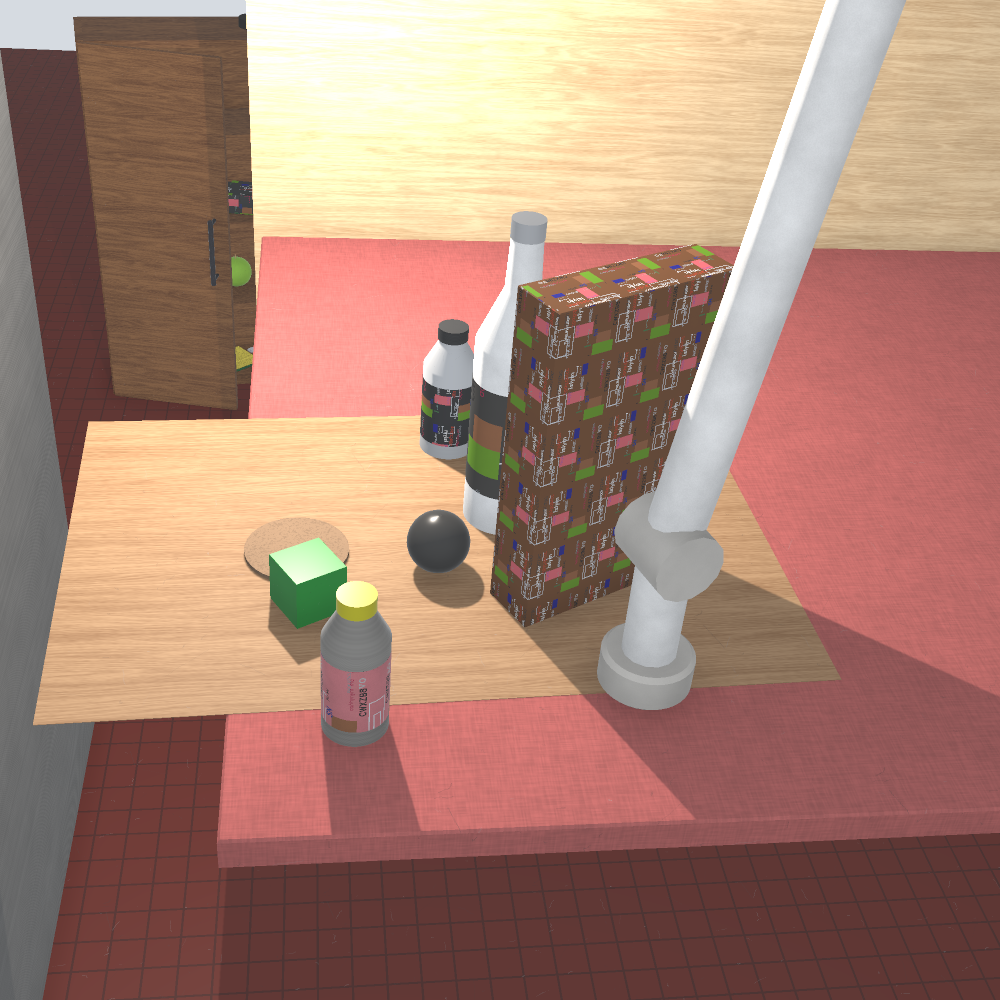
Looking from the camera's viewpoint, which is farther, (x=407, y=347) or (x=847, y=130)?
(x=407, y=347)

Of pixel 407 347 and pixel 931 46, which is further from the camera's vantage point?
pixel 931 46

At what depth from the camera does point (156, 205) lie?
2.791 metres

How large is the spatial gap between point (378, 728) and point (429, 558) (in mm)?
195

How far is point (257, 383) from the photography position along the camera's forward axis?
142.0 cm

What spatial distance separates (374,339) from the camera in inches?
59.94

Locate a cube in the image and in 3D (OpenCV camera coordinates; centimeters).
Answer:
[306, 581], at (-15.9, 6.7, 107.1)

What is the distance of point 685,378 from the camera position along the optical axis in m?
1.067

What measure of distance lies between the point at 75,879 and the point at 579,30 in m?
1.407

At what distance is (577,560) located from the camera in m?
1.110

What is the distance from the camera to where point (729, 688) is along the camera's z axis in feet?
3.525

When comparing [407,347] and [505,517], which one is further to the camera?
[407,347]

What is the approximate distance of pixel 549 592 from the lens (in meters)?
1.111

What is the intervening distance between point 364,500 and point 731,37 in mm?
830

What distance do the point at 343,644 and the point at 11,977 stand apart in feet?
3.152

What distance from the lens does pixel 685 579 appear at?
975 mm

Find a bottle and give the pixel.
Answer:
(447, 392)

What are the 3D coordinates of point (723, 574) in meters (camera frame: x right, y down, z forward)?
(0.206, 0.069, 1.200)

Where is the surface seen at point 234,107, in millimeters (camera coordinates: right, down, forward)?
(-603, -892, 2956)
